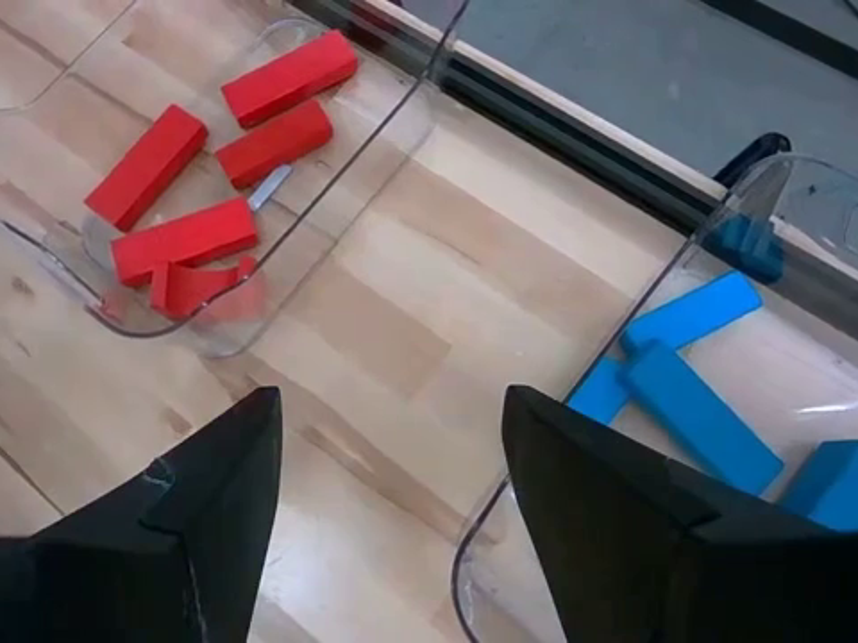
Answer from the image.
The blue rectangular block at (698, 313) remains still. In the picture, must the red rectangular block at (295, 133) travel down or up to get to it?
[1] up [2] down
2
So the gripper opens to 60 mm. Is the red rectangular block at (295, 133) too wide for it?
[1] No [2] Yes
1
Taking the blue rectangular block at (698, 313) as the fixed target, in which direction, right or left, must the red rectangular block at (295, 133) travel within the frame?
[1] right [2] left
1
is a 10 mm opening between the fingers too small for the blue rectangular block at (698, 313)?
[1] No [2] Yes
2
